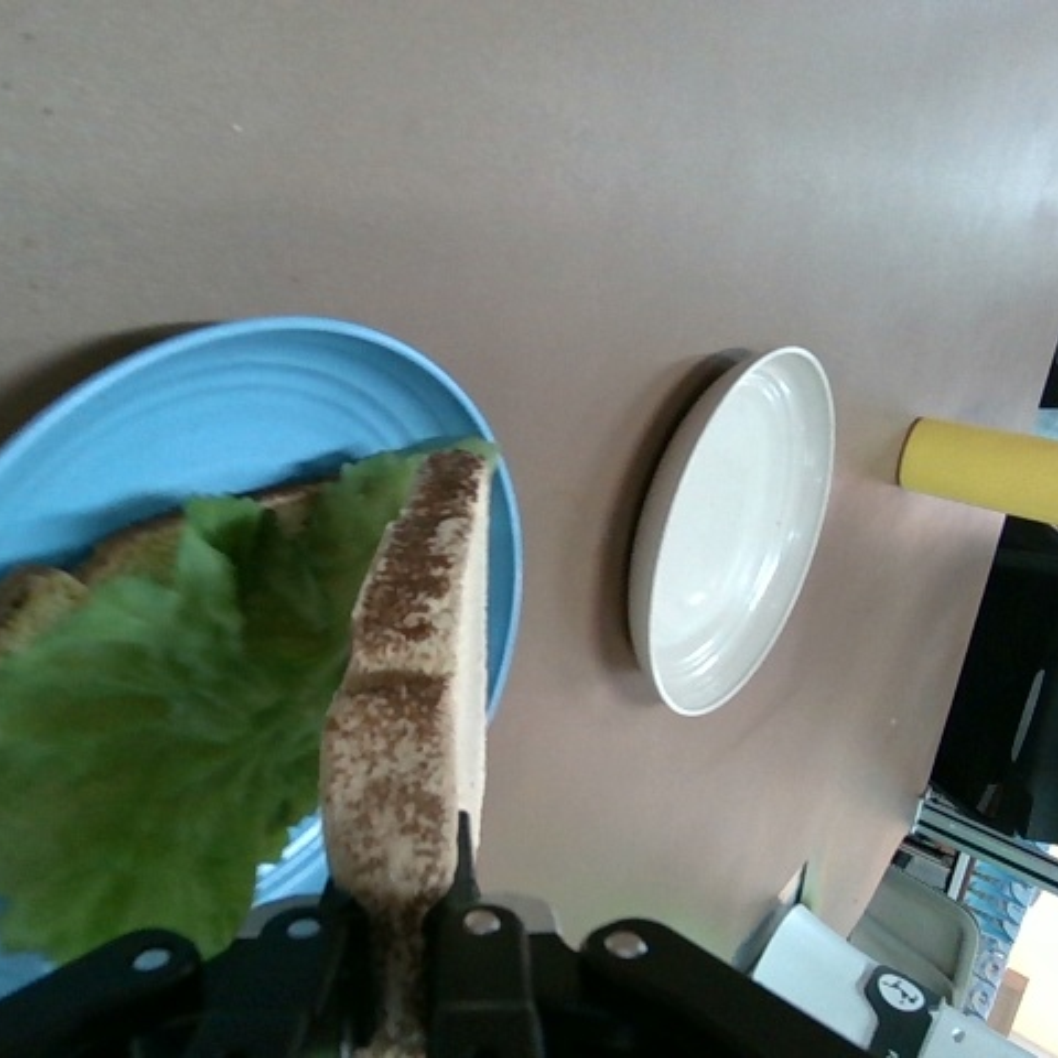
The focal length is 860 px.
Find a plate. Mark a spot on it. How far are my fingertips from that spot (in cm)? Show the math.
Where the fingertips would meet: at (411, 861), depth ≈ 16.4 cm
Plate: at (739, 490), depth ≈ 48.3 cm
Forward = object depth - fingertip depth = 48.3 - 16.4 = 31.9 cm
Right of the fingertips ≈ 16.5 cm
Down from the fingertips ≈ -8.9 cm
Straight-line distance = √(forward² + right² + down²) = √(31.9² + 16.5² + (-8.9)²) = 37.0 cm
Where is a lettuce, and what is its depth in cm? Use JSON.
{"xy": [137, 770], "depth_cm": 20.1}
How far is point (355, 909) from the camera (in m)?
0.127
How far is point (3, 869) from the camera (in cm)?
19.3
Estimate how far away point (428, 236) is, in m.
0.266
